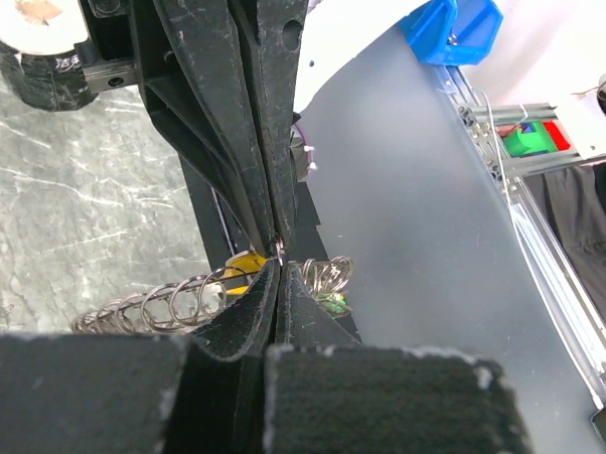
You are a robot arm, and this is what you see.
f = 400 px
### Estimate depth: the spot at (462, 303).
0.574 meters

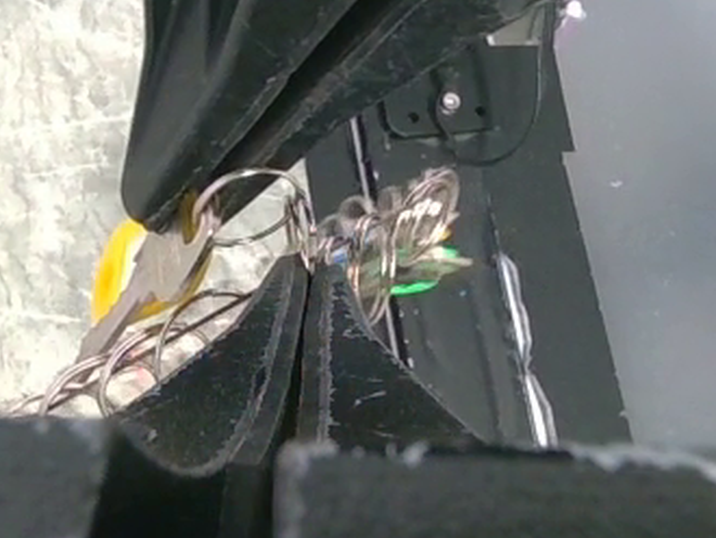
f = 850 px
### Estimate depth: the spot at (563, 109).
0.487 meters

